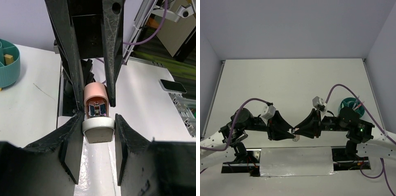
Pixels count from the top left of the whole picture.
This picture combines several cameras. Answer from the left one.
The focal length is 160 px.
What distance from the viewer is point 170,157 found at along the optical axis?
0.03m

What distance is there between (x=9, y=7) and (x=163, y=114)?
72.1 centimetres

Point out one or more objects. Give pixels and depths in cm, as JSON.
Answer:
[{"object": "yellow-brown block", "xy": [9, 59], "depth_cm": 48.8}, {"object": "mini stapler", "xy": [96, 109], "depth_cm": 13.6}]

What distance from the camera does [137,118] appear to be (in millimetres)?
583

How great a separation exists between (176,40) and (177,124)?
3.31 meters

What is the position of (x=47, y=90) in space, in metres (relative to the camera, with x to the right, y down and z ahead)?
(-0.171, -0.024, 0.550)

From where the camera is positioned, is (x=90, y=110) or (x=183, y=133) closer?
(x=90, y=110)

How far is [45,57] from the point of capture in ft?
2.19

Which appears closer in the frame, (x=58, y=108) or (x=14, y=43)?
(x=58, y=108)

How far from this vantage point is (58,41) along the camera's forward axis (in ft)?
0.48

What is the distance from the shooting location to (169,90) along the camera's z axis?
30.03 inches

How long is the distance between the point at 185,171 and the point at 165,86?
31.87 inches

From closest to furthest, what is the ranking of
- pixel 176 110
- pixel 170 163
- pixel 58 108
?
pixel 170 163
pixel 58 108
pixel 176 110

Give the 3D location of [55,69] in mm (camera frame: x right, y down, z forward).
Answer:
(-165, -113, 637)

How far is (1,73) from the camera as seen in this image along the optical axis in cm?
44.1

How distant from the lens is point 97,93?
0.13 metres

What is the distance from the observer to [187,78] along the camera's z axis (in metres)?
2.93

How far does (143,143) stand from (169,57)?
368.9 centimetres
